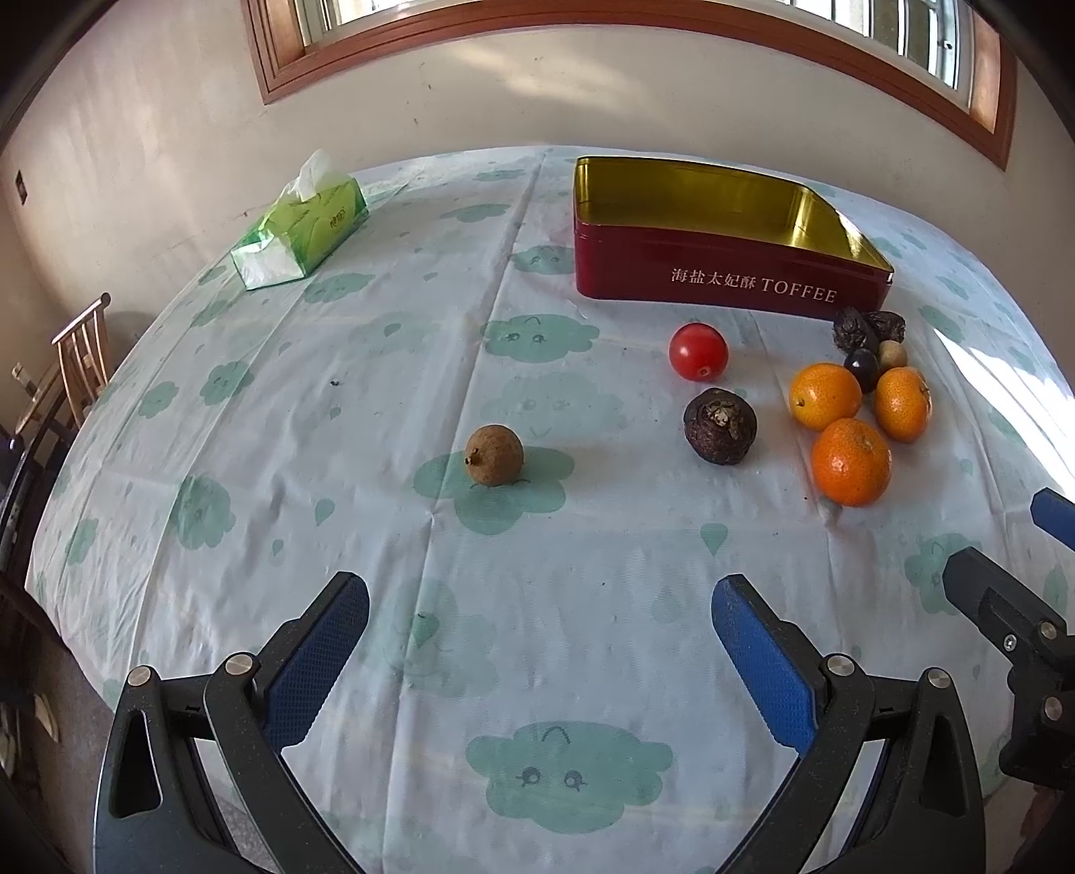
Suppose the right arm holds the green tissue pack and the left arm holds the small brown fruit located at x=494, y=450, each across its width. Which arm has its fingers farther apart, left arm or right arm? right arm
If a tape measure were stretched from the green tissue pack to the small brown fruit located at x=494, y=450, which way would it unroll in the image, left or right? right
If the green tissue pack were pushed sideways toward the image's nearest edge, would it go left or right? left
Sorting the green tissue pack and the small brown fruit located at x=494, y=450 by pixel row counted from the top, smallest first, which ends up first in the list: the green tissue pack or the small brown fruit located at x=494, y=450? the green tissue pack
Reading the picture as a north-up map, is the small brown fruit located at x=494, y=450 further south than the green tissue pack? yes
